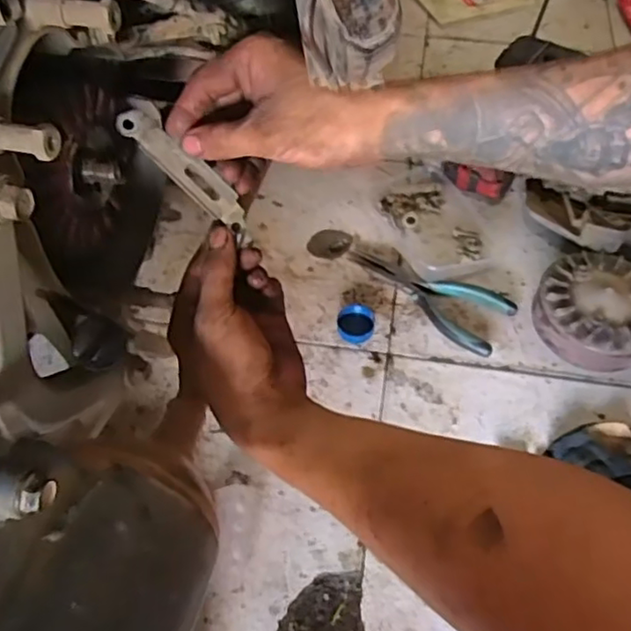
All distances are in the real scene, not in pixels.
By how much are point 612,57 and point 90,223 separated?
32.0cm

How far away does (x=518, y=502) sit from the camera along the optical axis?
25.5 cm

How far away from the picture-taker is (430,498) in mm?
277

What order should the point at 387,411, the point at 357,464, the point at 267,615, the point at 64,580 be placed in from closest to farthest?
1. the point at 64,580
2. the point at 357,464
3. the point at 267,615
4. the point at 387,411

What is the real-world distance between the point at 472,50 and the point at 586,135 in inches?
30.24

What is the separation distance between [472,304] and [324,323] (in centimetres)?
16.9

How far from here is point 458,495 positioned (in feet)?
0.888

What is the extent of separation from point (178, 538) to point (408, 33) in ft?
3.136

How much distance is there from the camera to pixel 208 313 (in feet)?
1.273

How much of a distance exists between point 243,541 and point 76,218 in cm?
31.6

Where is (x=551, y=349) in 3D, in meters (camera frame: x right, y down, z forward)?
(0.252, 0.036, 0.679)

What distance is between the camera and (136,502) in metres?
0.298

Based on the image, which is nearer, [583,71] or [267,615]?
[583,71]

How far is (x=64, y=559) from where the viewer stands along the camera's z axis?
0.882ft

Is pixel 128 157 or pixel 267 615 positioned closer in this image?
pixel 128 157

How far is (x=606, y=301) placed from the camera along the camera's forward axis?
25.76 inches

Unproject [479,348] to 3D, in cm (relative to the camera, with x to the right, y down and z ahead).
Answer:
(17.2, 3.3, 66.7)

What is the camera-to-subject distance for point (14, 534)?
0.266 metres

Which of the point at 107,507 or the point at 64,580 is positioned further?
the point at 107,507

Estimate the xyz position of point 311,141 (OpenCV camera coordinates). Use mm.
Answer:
(-2, -99, 360)

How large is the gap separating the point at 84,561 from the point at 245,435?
0.122m

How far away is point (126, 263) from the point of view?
0.470 metres

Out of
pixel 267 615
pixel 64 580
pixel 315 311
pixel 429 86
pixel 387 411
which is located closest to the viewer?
pixel 64 580
